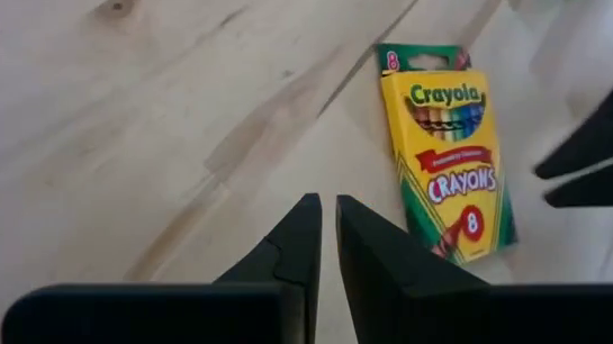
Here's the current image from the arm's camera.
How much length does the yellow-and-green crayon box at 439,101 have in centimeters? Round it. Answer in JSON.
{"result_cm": 11}
